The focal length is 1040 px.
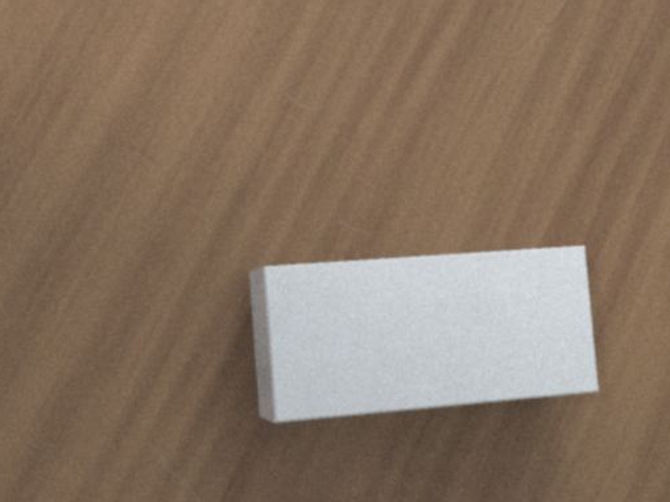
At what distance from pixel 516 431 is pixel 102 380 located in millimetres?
95

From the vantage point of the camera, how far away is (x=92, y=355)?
0.220 meters

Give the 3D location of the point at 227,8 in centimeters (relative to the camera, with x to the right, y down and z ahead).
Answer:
(-2.4, -5.5, 23.3)

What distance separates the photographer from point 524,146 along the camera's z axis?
24.9 cm

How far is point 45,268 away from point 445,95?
3.93 inches

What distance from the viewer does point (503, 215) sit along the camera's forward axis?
0.246 meters

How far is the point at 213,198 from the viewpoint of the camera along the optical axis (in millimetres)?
229

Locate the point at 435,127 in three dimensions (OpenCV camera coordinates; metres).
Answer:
(0.023, -0.029, 0.244)

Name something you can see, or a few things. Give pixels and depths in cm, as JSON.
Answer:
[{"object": "block", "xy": [421, 332], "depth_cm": 22.0}]

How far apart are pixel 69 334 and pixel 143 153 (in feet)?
0.139

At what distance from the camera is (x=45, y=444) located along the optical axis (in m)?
0.216

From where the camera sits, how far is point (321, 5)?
9.40 inches

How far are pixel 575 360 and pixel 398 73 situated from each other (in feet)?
0.251

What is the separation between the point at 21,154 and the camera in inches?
8.63

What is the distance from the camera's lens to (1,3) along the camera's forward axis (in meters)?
0.221
